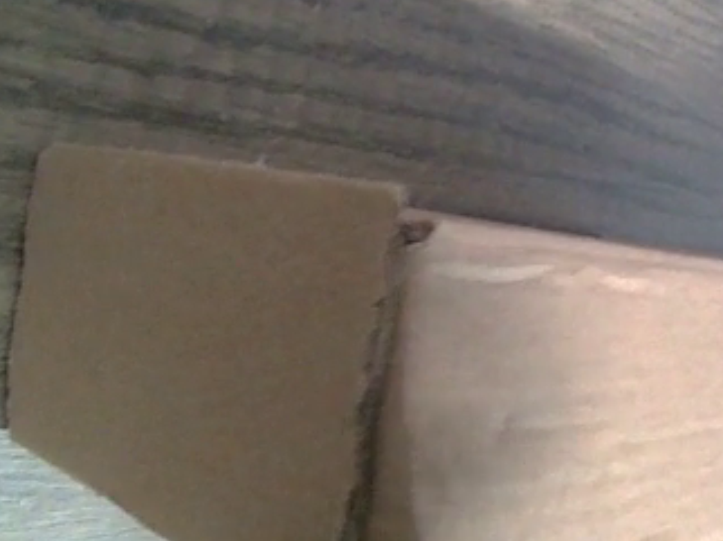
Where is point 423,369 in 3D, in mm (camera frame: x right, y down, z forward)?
(7, 10, 93)

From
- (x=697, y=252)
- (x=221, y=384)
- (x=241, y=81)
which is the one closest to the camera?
(x=221, y=384)

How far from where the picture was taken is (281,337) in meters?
0.107

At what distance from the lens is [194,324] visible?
0.121 meters

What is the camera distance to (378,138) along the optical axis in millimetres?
211

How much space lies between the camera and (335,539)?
98mm

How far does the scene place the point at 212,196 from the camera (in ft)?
0.390

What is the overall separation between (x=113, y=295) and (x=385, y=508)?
62mm

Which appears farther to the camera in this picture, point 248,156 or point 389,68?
point 389,68

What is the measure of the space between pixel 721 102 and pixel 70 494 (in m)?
0.262

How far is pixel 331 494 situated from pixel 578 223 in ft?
0.626

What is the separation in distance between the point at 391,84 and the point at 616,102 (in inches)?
3.81

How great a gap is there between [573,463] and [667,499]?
1.14 inches

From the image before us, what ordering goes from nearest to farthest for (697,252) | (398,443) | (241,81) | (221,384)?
(398,443)
(221,384)
(241,81)
(697,252)

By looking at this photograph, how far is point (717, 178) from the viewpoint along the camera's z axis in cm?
32.8

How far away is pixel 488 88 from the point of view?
233 millimetres

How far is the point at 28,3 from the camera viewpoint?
0.156m

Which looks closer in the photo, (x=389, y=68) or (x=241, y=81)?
(x=241, y=81)

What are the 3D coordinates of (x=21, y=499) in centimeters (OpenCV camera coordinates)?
(-6.1, 4.2, 16.9)

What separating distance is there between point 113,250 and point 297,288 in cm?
4.4

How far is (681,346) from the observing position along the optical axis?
0.127 meters

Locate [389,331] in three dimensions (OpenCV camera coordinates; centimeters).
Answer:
(0.3, 0.6, 9.4)

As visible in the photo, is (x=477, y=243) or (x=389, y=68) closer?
(x=477, y=243)
